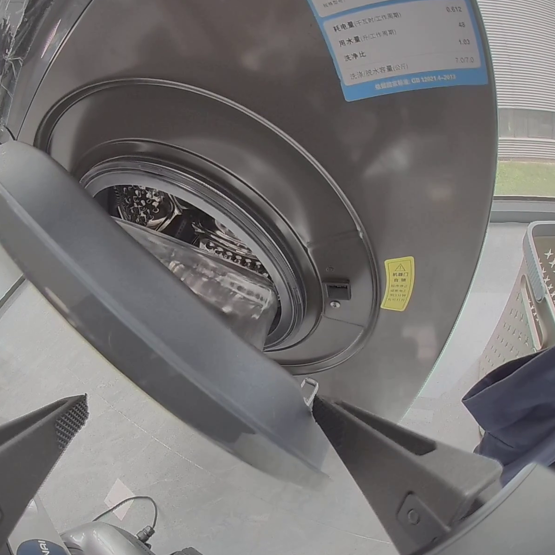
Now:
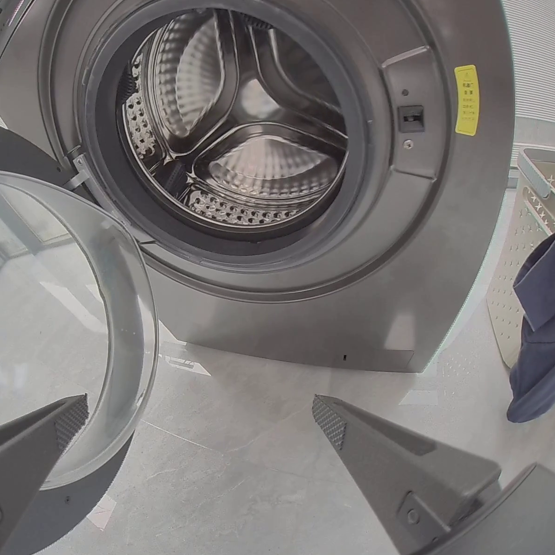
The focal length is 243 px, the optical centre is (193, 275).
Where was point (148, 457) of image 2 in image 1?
[152, 467]
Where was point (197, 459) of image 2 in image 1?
[190, 474]
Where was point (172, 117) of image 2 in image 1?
hidden
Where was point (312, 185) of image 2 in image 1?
hidden
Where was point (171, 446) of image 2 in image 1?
[171, 461]
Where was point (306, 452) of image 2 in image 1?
[276, 483]
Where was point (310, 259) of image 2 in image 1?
[267, 353]
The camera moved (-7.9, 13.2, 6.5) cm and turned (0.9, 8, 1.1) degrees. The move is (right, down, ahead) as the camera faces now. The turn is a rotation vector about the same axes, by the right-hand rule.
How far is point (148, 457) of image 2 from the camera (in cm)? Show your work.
Match in image 1: (152, 467)
Lens distortion: too large to triangulate
Depth ~ 47.7 cm
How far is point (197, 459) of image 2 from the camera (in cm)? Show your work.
Match in image 1: (190, 474)
Lens distortion: too large to triangulate
Depth ~ 43.7 cm
